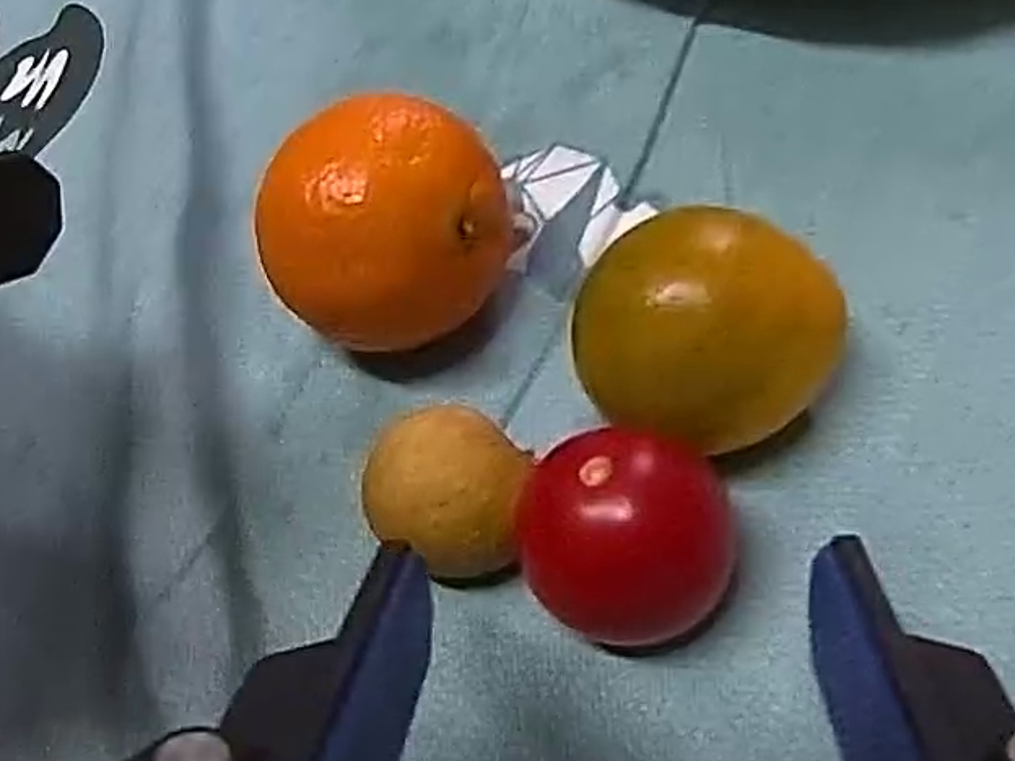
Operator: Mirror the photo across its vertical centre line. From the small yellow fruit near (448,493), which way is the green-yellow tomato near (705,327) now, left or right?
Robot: left
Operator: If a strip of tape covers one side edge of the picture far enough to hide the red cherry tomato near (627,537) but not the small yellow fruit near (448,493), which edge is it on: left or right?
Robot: right
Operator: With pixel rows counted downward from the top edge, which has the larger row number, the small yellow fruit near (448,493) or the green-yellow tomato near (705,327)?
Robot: the small yellow fruit
